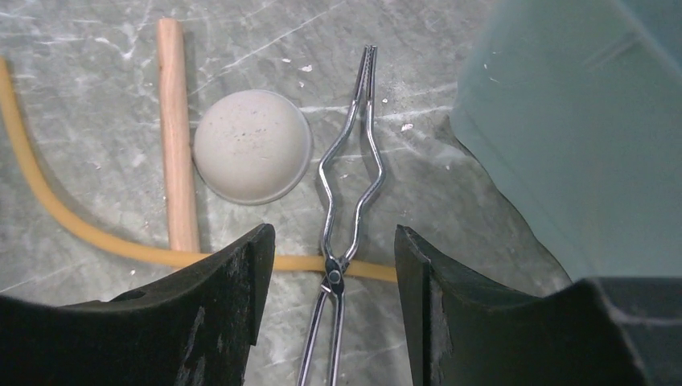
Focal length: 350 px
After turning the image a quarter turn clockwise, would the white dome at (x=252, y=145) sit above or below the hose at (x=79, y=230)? below
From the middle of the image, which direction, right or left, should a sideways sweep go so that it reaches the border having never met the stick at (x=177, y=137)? right
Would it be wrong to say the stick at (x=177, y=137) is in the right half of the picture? yes
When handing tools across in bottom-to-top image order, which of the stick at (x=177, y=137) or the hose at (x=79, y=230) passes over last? the stick
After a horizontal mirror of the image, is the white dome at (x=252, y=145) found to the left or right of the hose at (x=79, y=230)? left
